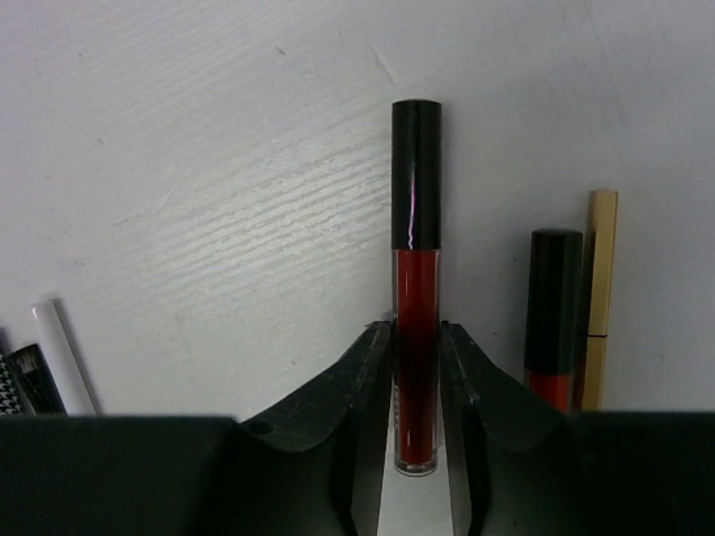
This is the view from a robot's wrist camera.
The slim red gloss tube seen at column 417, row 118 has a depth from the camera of 0.129 m.
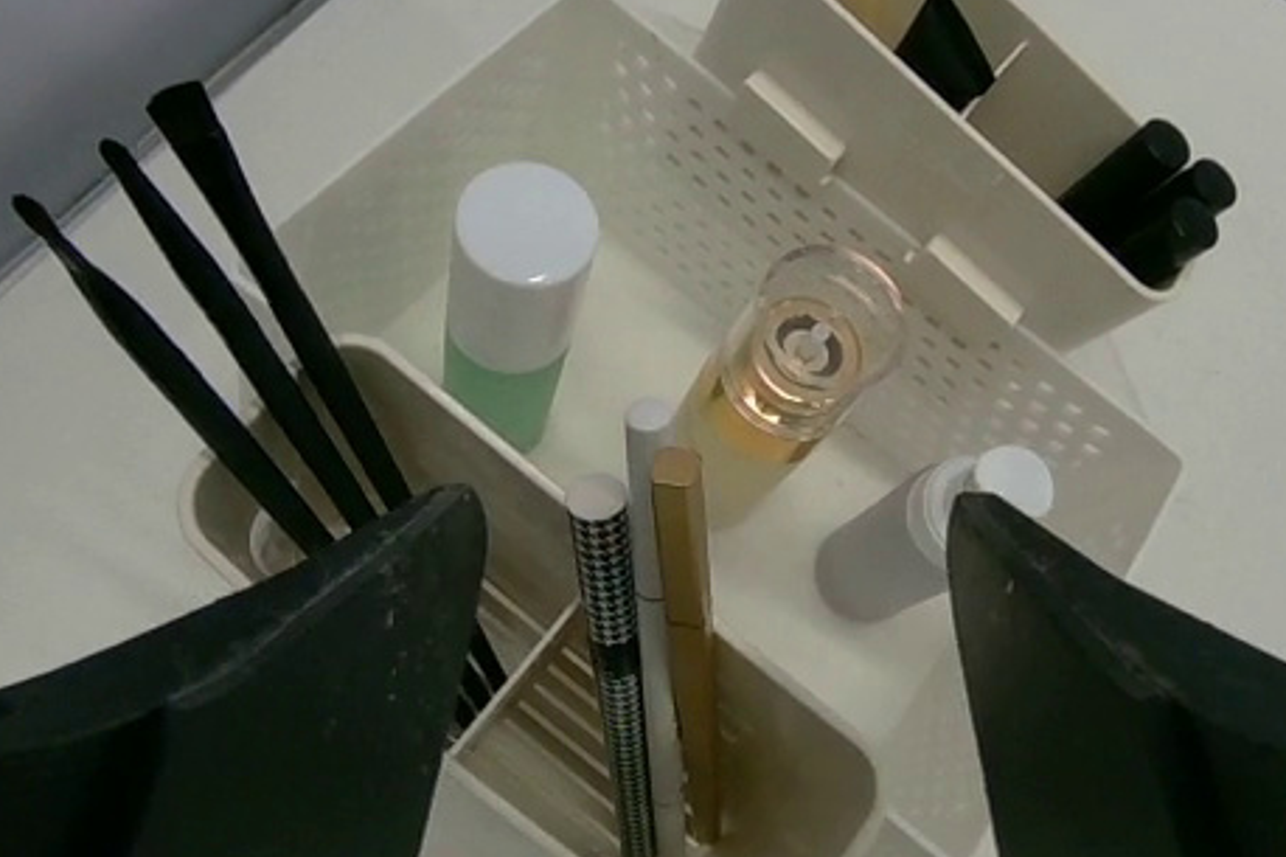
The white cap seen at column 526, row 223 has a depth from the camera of 0.222 m.
